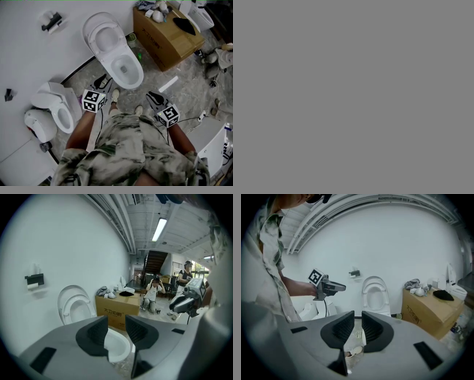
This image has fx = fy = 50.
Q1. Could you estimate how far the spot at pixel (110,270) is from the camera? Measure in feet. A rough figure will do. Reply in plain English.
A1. It's about 5 ft away.

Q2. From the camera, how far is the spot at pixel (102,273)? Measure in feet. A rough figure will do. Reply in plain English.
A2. 4 ft.

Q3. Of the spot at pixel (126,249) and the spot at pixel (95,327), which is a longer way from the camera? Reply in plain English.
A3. I think the spot at pixel (126,249).

